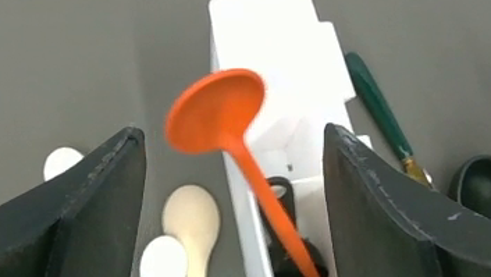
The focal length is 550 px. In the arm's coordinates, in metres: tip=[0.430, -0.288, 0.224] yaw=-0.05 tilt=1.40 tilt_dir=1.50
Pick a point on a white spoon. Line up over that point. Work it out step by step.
White spoon: at (163, 259)
Spot straight below the gripper: (204, 266)
Gap right in the picture: about -0.023 m
Gap up in the picture: about 0.003 m
Picture right, in the arm's axes = (cos(yaw), sin(yaw)) = (cos(-0.05), sin(-0.05)) = (0.999, -0.050)
Picture up, in the arm's axes = (-sin(yaw), cos(yaw)) = (0.050, 0.999)
Move = gap right * picture right + gap up * picture up = -0.023 * (0.999, -0.050) + 0.003 * (0.050, 0.999) = (-0.023, 0.004) m
Target = tip + move = (0.430, -0.288) + (-0.023, 0.004) = (0.407, -0.284) m
Distance to move = sqrt((-0.023)^2 + 0.004^2) = 0.023 m
Lined up to begin with (within 0.02 m)? 0.023 >= 0.02, so no
